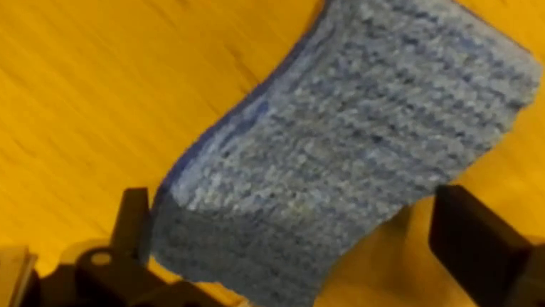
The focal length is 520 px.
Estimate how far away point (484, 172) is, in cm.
18.0
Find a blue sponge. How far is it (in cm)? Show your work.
Location: (394, 95)
Edges: (225, 285), (460, 6)
Size in the image = √((460 − 225)² + (285 − 6)²) = 365 px
Actual size ≈ 10.1 cm
Distance from the camera = focal length × actual size ÷ size in the image = 520 × 10.1 ÷ 365 = 14.4 cm
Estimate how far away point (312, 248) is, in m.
0.16
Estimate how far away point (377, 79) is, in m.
0.13
